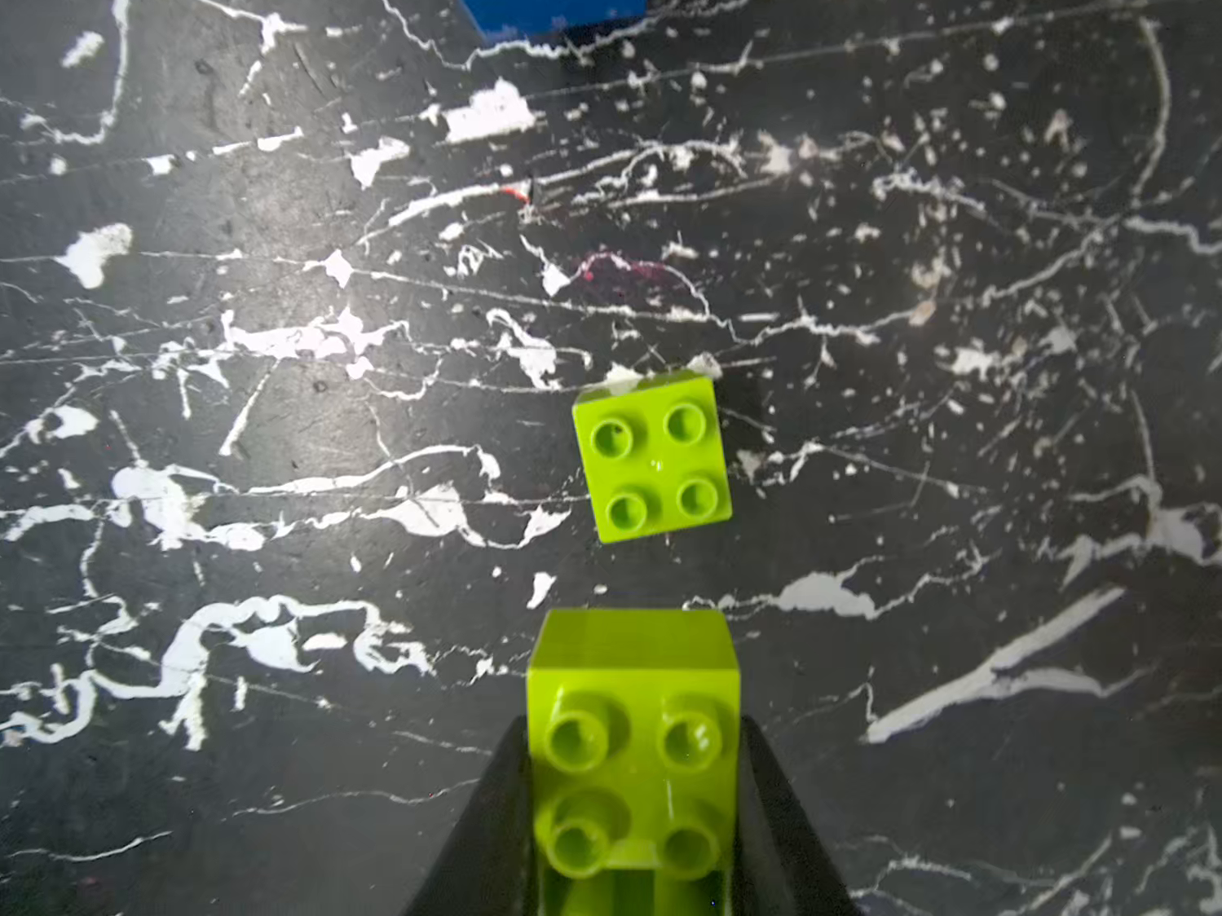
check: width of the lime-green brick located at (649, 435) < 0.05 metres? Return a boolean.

true

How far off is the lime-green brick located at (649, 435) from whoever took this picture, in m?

0.118 metres

